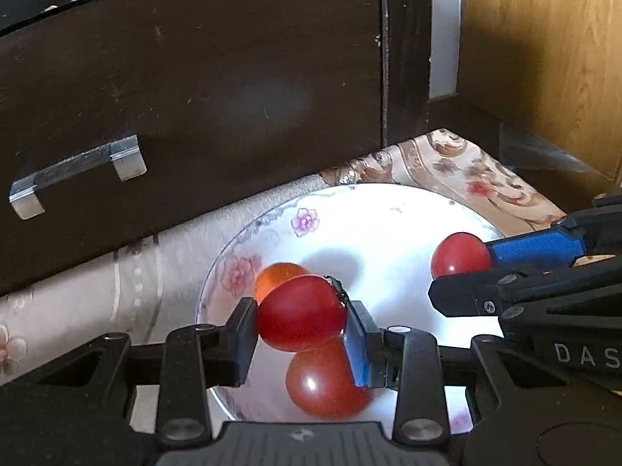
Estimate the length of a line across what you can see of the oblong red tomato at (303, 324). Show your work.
Physical size ≈ 2.6 cm
Endpoints: (281, 284), (315, 346)
Size in pixels = √((315 − 281)² + (346 − 284)²) = 71 px
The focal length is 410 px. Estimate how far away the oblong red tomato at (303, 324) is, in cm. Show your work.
Depth = focal length × physical size ÷ size in pixels = 410 × 2.6 ÷ 71 = 15.0 cm
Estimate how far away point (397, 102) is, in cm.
31.0
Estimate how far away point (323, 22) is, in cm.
24.9
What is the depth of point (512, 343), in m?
0.092
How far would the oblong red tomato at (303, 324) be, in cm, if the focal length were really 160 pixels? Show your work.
Depth = focal length × physical size ÷ size in pixels = 160 × 2.6 ÷ 71 = 5.9 cm
